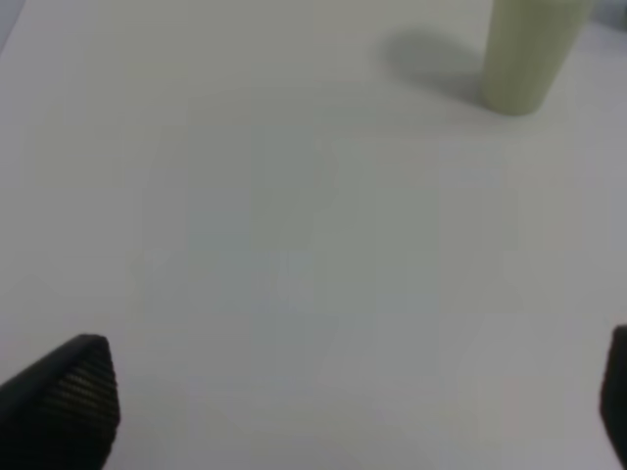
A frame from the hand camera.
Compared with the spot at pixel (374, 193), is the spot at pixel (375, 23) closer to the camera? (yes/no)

no

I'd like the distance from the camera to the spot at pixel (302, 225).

about 15.1 inches

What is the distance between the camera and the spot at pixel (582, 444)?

about 11.9 inches

